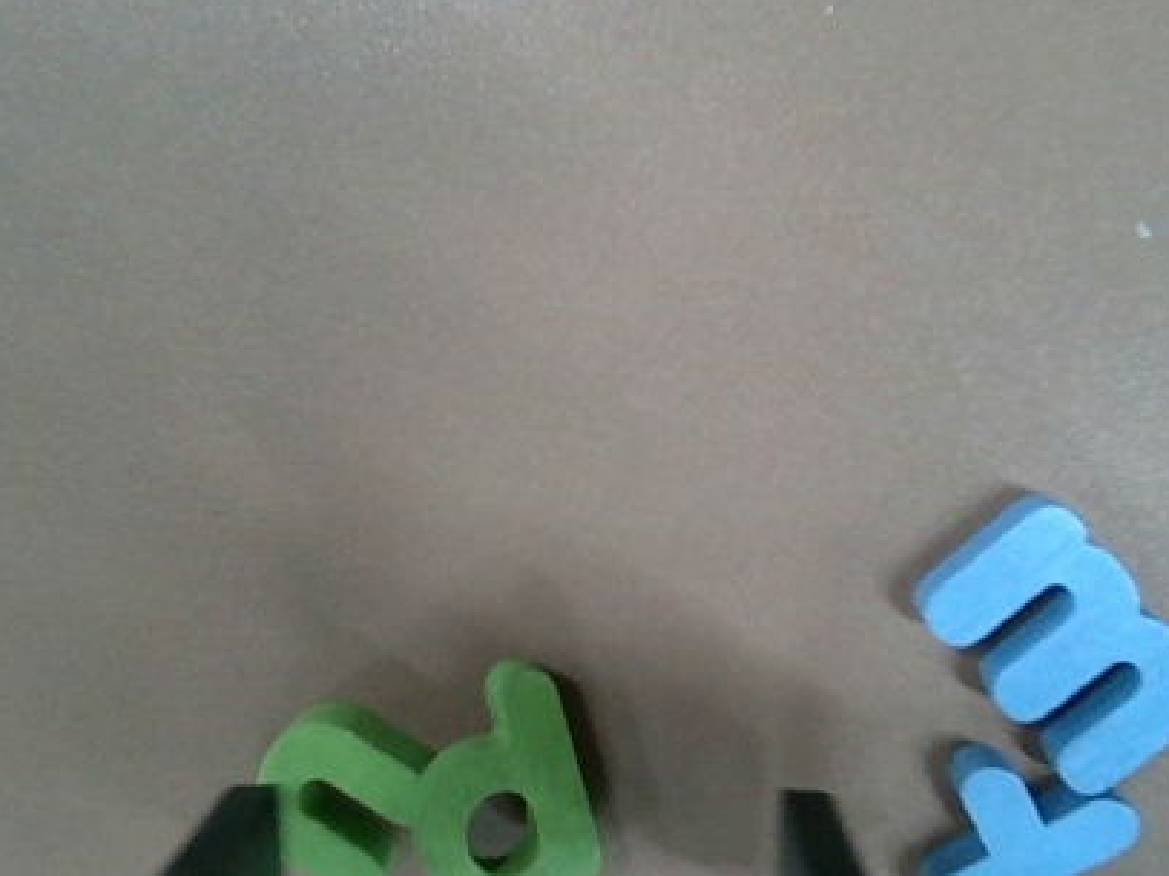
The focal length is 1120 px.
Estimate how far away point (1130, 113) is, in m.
0.143
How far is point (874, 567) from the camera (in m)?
0.154
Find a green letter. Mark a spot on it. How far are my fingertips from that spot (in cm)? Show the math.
Where the fingertips would meet: at (528, 875), depth ≈ 16.4 cm
Green letter: at (521, 756), depth ≈ 15.2 cm
Forward = object depth - fingertip depth = 15.2 - 16.4 = -1.2 cm
Right of the fingertips ≈ 0.0 cm
Down from the fingertips ≈ -2.1 cm
Straight-line distance = sqrt(forward^2 + right^2 + down^2) = sqrt((-1.2)^2 + 0.0^2 + (-2.1)^2) = 2.4 cm
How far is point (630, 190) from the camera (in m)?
0.150
